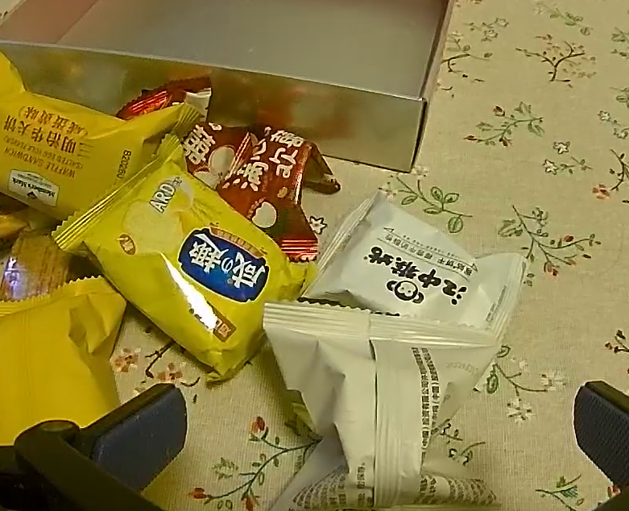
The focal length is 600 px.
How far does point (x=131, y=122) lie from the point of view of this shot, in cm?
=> 23.2 cm
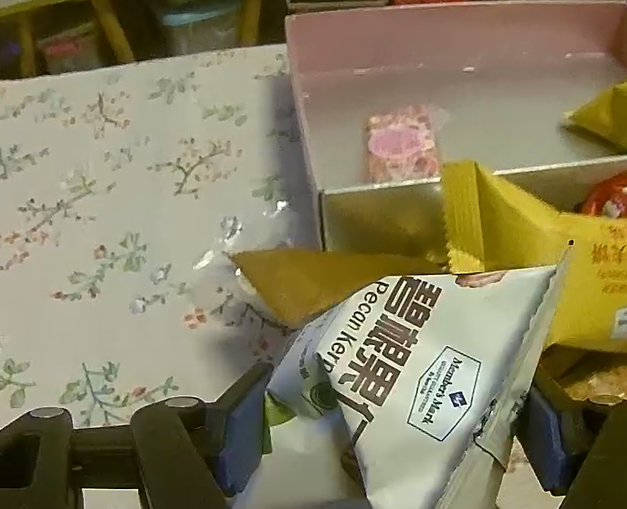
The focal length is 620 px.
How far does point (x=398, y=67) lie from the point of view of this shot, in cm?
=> 40.5 cm
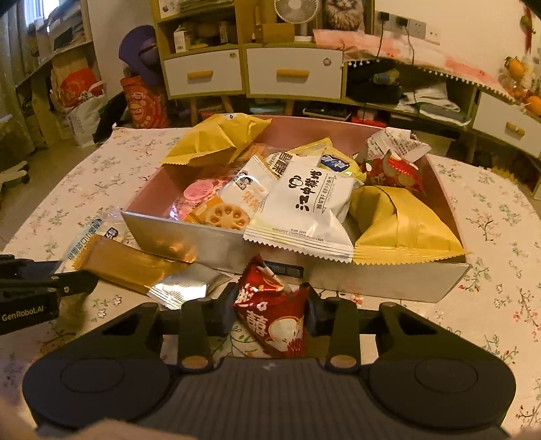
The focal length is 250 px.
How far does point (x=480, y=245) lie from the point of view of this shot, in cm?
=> 18.7 cm
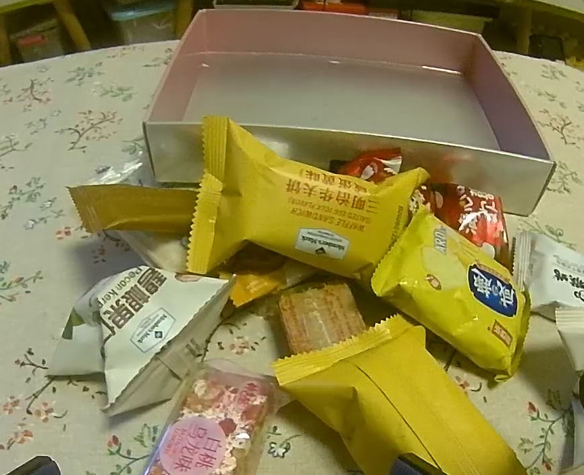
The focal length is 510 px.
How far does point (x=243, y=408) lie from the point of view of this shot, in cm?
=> 19.1 cm
